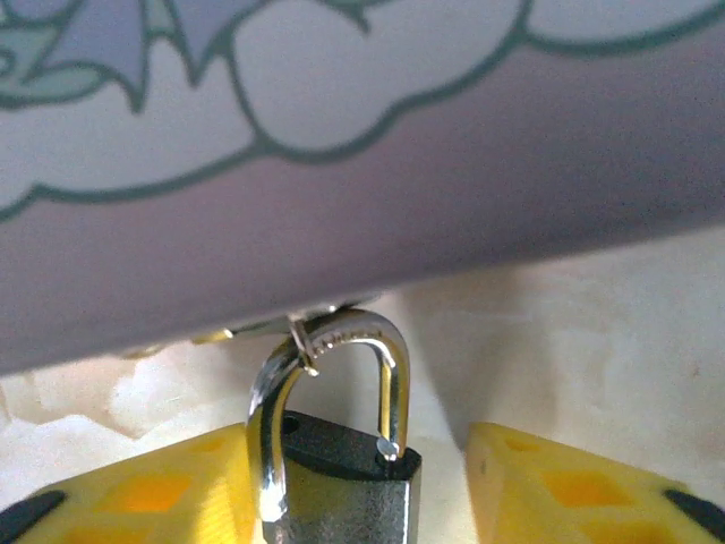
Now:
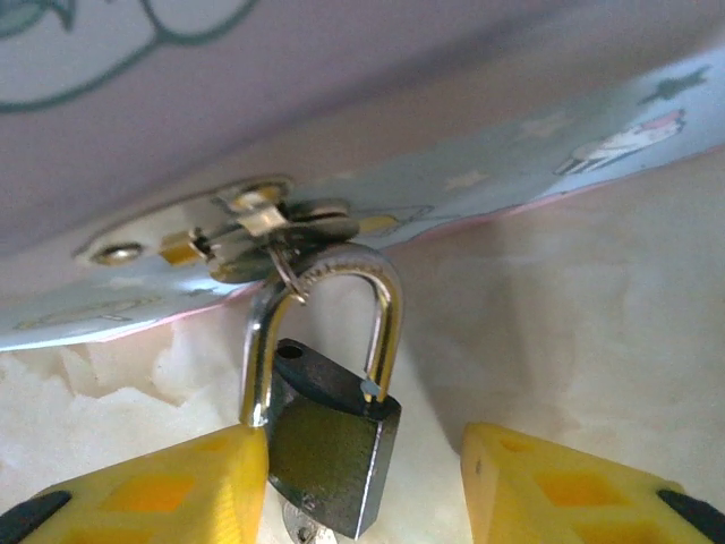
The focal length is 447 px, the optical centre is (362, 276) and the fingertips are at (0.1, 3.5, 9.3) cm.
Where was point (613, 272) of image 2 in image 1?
[596, 338]
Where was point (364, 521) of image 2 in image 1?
out of view
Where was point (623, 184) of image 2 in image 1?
[612, 256]
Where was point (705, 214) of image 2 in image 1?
[682, 296]
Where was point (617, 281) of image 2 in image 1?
[599, 347]
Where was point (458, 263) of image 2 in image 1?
[450, 315]
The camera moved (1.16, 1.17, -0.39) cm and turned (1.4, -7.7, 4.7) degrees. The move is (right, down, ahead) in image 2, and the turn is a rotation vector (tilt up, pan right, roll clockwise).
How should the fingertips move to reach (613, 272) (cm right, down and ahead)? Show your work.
Same point in image 1: (596, 338)
Lens distortion: small
Without the rotation = (596, 338) rotated by (-1.4, 7.7, -4.7) degrees = (685, 331)
Parallax in x = 685 - 613 = 72 px
Pixels from centre = 685 - 362 = 323 px
Depth = (focal length × move right - pixels from centre × move ahead) / parallax = (447 × 1.16 - 323 × (-0.39)) / 72 = (518.52 - (-125.97)) / 72 = 644.49 / 72 = 9.0 cm
Right of the camera = (x - centre x) × depth / focal length = (613 - 362) × 9.0 / 447 = 5.1 cm
Down from the camera = (y - centre y) × depth / focal length = (272 - 276) × 9.0 / 447 = -0.1 cm
From the fingertips = (right, down, depth) - fingertips = (5.1, -0.1, 9.0) - (0.1, 3.5, 9.3) = (5.0, -3.6, -0.3) cm
If I closed now, would that point be between the fingertips? no
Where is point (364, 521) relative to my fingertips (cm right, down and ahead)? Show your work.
Same point in image 1: out of view, so can't triangulate
Estimated depth ≈ 8.9 cm
Right of the camera = (x - centre x) × depth / focal length = (364 - 362) × 8.9 / 447 = 0.0 cm
Down from the camera = (y - centre y) × depth / focal length = (521 - 276) × 8.9 / 447 = 4.9 cm
From the fingertips = (right, down, depth) - fingertips = (0.0, 4.9, 8.9) - (0.1, 3.5, 9.3) = (-0.1, 1.4, -0.4) cm
If I closed now, would that point be between the fingertips? maybe
